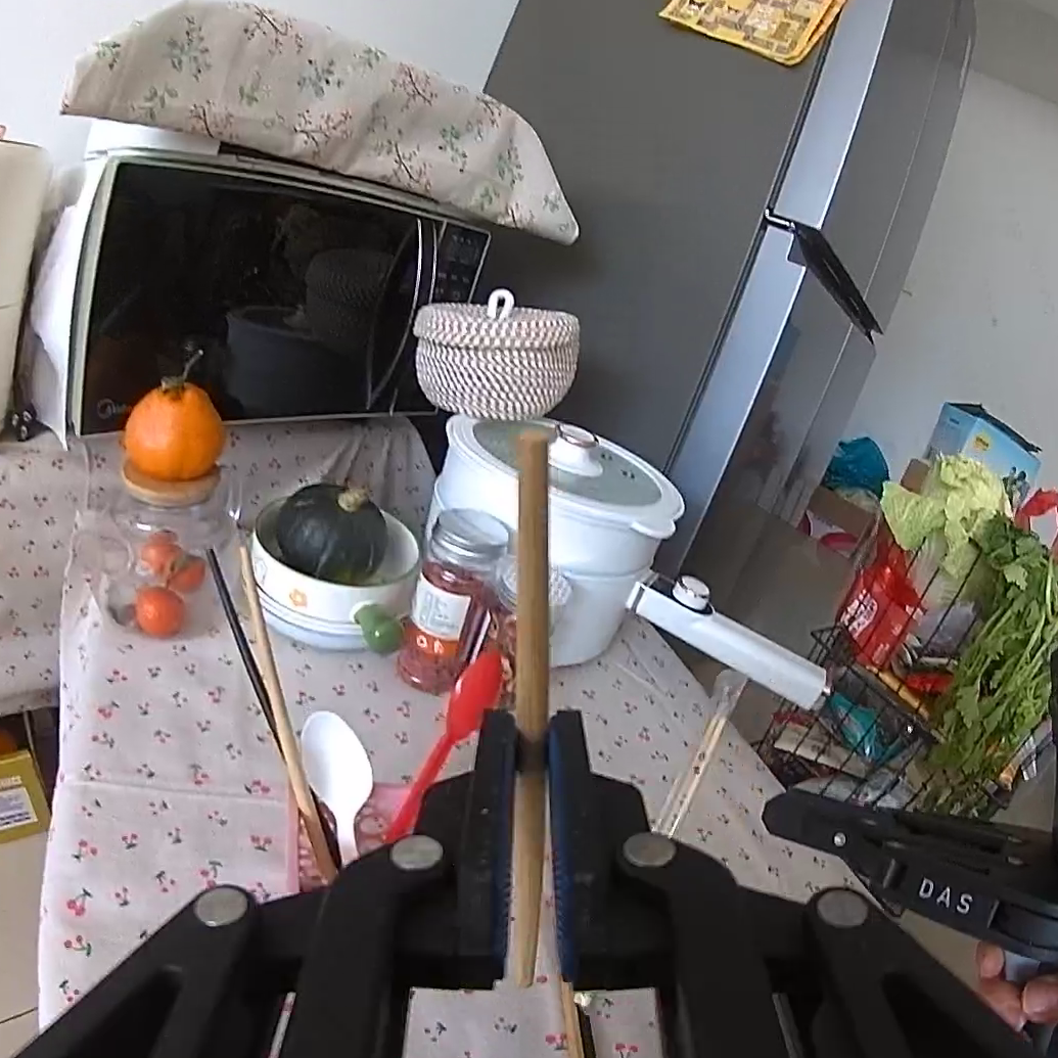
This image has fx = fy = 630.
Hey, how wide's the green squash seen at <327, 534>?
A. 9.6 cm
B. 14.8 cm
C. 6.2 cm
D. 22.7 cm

A

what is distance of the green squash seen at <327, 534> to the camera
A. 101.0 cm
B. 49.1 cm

B

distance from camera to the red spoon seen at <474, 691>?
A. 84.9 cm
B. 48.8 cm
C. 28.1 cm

C

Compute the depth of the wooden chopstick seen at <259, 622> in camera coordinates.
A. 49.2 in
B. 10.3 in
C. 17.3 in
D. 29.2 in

B

